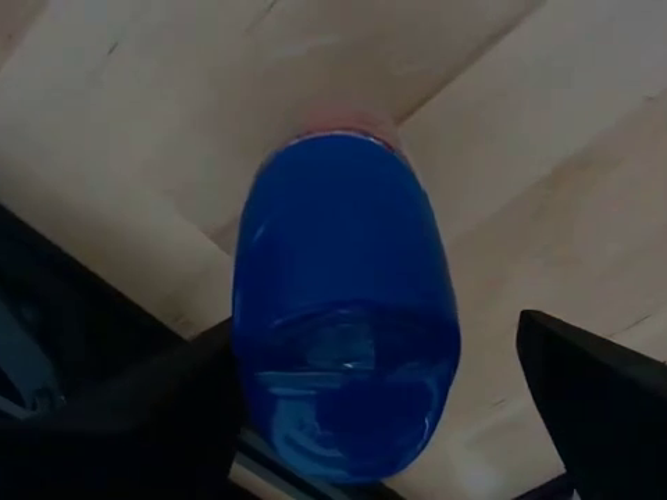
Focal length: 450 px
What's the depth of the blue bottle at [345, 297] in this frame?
6.8 centimetres
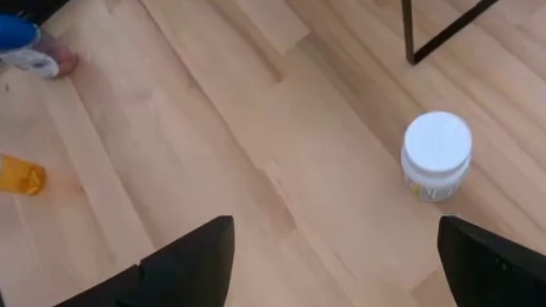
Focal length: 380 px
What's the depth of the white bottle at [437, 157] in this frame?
24.6 centimetres
